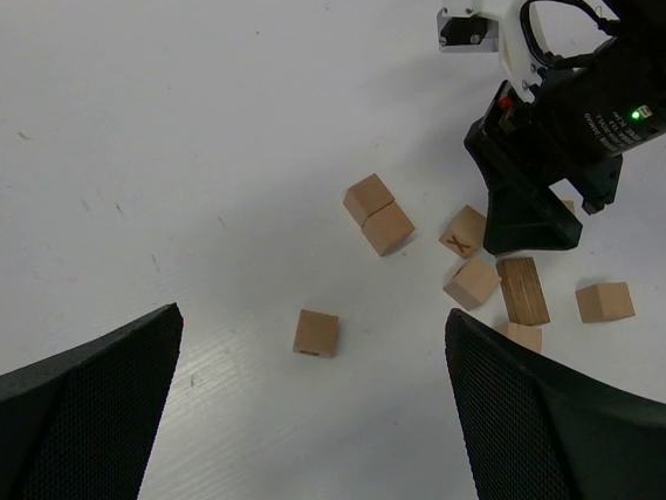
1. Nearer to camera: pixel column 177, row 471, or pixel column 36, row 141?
Pixel column 177, row 471
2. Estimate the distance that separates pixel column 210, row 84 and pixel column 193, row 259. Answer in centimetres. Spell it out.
Seventeen centimetres
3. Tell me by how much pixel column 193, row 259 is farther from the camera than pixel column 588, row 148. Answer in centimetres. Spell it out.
Eleven centimetres
